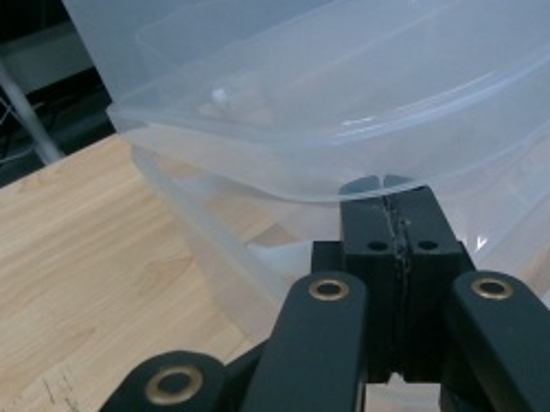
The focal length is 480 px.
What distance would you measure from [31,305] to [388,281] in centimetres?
27.4

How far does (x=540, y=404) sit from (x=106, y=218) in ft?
1.099

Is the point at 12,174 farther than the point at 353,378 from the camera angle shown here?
Yes

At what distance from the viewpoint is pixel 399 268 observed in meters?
0.086

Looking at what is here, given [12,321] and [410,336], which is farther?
[12,321]

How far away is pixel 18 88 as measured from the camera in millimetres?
1486

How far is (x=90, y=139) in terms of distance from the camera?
69.27 inches

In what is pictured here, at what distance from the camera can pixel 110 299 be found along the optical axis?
0.960 feet

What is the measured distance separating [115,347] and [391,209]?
0.208 meters

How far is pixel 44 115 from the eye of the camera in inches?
76.42

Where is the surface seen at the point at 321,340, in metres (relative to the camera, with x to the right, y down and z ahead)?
(0.006, 0.019, 0.065)

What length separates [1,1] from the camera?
160.2cm

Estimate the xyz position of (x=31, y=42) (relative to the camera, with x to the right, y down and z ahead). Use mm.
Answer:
(-687, -467, 1493)

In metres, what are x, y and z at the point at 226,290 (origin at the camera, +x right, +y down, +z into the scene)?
(-0.024, 0.045, 0.256)

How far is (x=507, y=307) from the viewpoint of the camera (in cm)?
6.8

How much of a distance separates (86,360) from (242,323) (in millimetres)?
84

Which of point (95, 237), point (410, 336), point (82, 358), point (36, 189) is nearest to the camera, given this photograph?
point (410, 336)

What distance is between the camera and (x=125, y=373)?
25.1 cm

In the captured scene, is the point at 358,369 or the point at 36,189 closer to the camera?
the point at 358,369

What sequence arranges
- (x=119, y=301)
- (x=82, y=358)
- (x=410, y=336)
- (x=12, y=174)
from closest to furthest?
(x=410, y=336) → (x=82, y=358) → (x=119, y=301) → (x=12, y=174)

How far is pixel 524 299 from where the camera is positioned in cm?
7.0

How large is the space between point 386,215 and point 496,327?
0.131 ft

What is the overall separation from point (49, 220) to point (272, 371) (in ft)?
1.108
